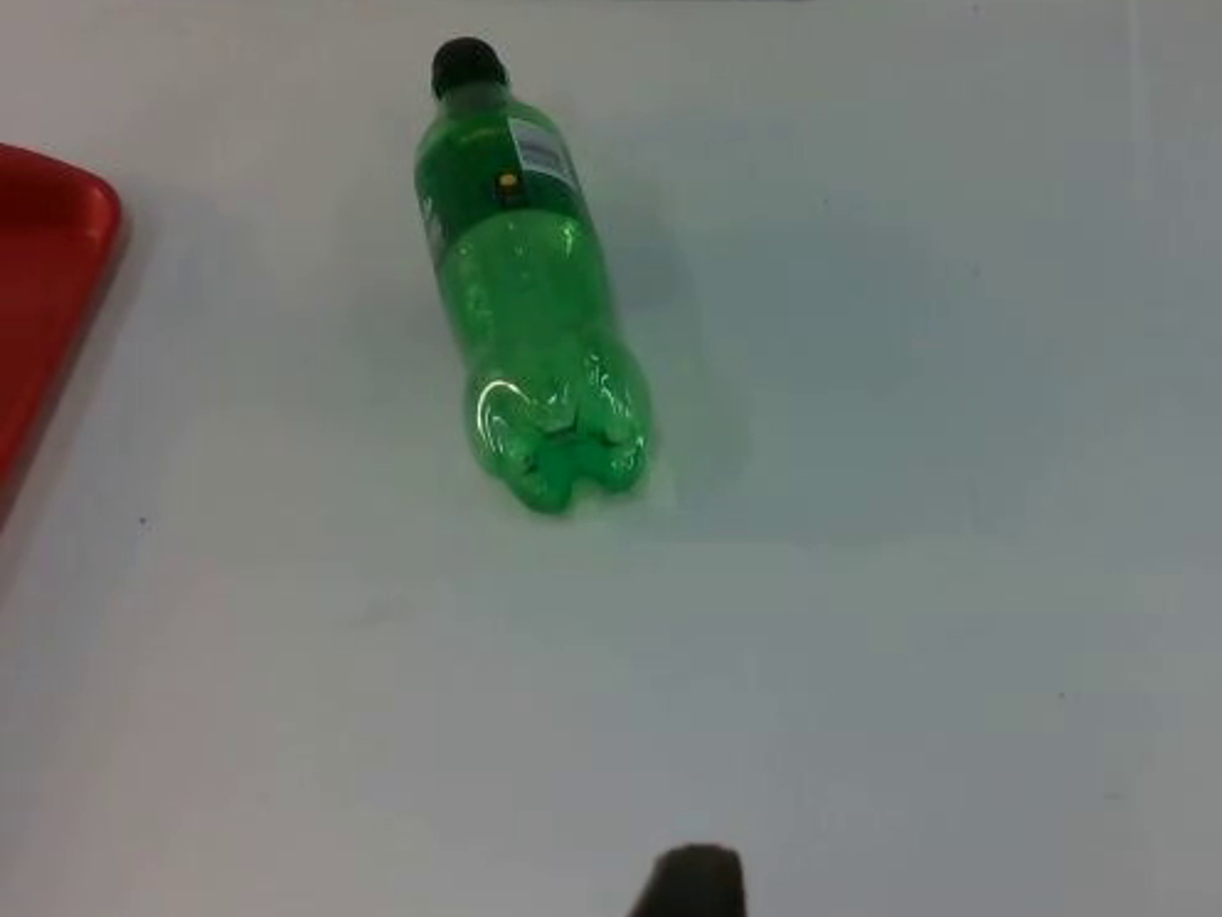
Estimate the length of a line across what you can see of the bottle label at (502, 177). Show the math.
True span ≈ 5.5 cm
Opposite edges: (422, 202), (568, 158)
Span in the image = √((568 - 422)² + (202 - 158)²) = 152 px
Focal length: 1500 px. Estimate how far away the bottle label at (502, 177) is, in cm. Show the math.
Distance = focal length × true span / span in the image = 1500 × 5.5 / 152 = 54.3 cm
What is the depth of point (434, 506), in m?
0.522
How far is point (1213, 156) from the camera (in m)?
0.629
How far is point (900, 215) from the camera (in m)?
0.613
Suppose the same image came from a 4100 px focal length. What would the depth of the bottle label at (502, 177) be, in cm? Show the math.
Distance = focal length × true span / span in the image = 4100 × 5.5 / 152 = 148.4 cm
